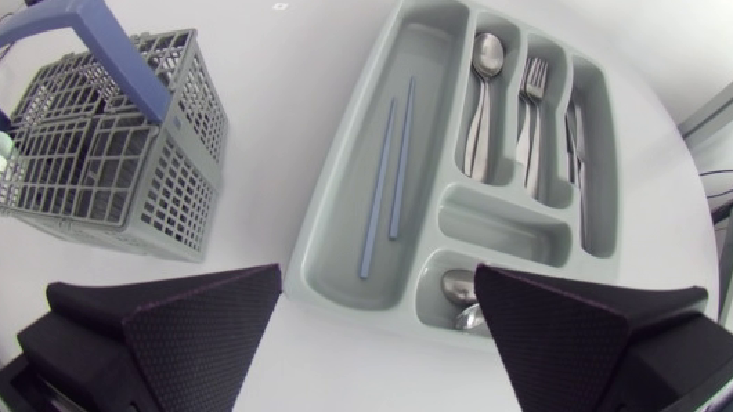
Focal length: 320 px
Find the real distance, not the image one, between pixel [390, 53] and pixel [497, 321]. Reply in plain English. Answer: Pixel [390, 53] and pixel [497, 321] are 31 cm apart.
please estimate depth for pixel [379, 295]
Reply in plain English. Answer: The camera sees pixel [379, 295] at a depth of 24 cm.
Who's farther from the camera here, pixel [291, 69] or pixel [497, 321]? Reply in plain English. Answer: Comparing how far pixel [291, 69] and pixel [497, 321] are from the camera, the farther is pixel [291, 69].
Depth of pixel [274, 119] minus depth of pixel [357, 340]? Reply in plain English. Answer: The front-to-back separation from pixel [357, 340] back to pixel [274, 119] is 6 cm.
